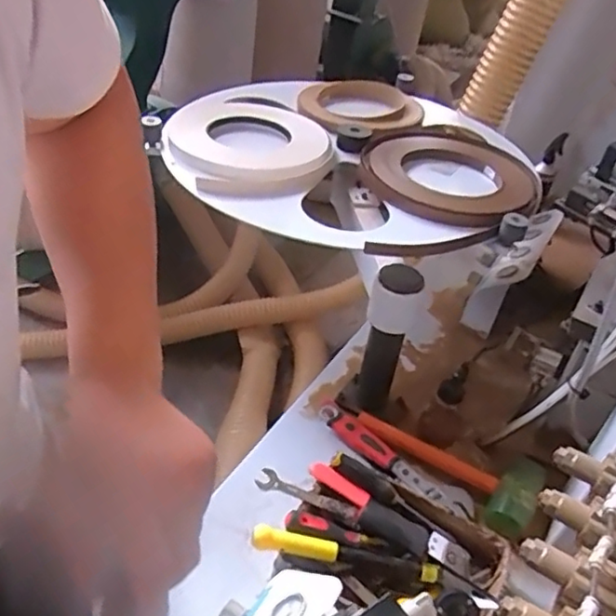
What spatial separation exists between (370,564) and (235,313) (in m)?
1.30

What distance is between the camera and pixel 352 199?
115.1cm

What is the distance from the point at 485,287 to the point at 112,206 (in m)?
1.00

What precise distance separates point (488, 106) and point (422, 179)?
486 millimetres

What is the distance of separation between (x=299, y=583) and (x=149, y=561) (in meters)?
0.40

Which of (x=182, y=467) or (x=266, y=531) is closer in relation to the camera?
(x=182, y=467)

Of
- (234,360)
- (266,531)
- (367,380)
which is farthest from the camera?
(234,360)

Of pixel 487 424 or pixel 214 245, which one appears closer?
pixel 487 424

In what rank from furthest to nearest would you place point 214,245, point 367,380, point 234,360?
point 214,245 > point 234,360 > point 367,380

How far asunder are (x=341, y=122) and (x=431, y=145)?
0.19m

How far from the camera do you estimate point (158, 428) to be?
401 millimetres

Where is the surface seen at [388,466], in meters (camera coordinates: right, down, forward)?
(0.132, 0.260, 1.002)

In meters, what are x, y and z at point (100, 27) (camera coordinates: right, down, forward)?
(-0.134, -0.180, 0.392)

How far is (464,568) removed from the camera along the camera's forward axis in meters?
0.85

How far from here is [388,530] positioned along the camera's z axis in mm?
870

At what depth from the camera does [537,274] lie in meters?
1.42

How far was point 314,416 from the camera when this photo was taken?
108.1 centimetres

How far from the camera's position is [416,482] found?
98.7 cm

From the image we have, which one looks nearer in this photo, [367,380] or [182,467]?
[182,467]

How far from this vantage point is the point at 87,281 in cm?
43.0

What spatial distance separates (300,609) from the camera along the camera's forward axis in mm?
686

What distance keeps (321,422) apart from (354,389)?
0.10 m

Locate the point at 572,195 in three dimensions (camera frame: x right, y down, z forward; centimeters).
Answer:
(53.5, -22.7, 123.5)
